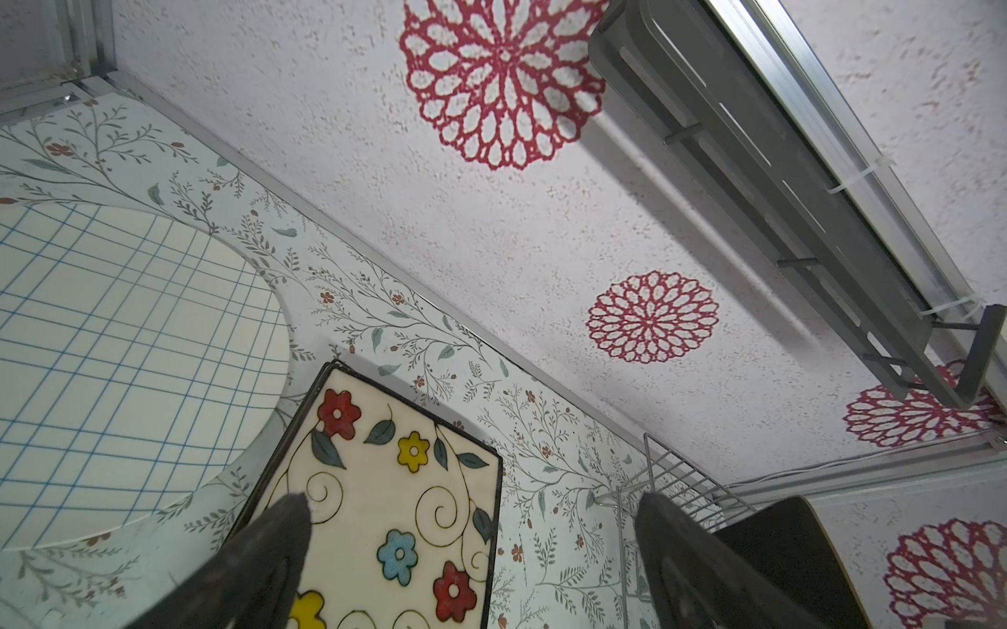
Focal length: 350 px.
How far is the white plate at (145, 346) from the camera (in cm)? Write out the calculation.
Physical span: about 25.1 cm
Edges: (144, 213), (144, 516)
Apparent span = 516 - 213 = 303 px
Depth = focal length * physical span / apparent span = 350 * 25.1 / 303 = 29.0 cm
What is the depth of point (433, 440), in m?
0.361
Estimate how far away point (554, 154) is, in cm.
39.2
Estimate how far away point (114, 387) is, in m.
0.268
